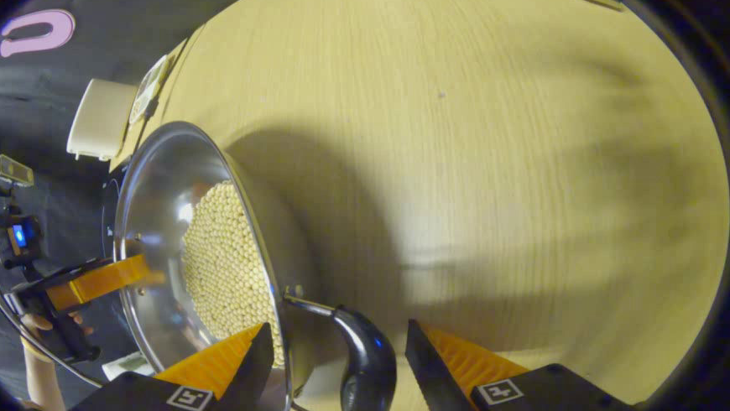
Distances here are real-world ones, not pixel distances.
how far between the spot at (123, 232) and the spot at (406, 122) 332 millimetres
The spot at (344, 150) is how far from the spot at (379, 60)? 82 millimetres
Q: distance between the spot at (116, 240) and the spot at (143, 54)? 514 millimetres
Is the spot at (143, 54) at less than 200 millimetres from the camera? Answer yes or no. No
Along the viewing direction, how far away is the spot at (116, 240)? 219 millimetres
Checking: how far is the spot at (542, 283) from my camera right now? 119 millimetres
Give me the depth of the spot at (123, 232). 223 millimetres
Are the camera and the spot at (344, 150) less than 310 millimetres apart? Answer yes or no. Yes
